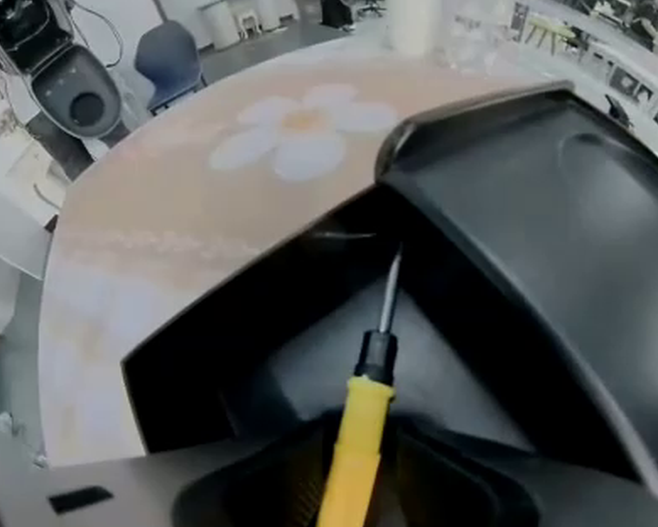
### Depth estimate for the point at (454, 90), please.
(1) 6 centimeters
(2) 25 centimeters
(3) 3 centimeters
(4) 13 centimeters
(2)

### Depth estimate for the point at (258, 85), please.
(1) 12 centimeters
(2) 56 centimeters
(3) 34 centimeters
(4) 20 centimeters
(3)

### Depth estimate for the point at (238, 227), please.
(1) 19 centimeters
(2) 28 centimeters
(1)

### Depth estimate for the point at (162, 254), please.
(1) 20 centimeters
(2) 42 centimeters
(1)

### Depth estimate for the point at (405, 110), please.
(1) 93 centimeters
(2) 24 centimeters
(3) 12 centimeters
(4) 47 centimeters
(2)

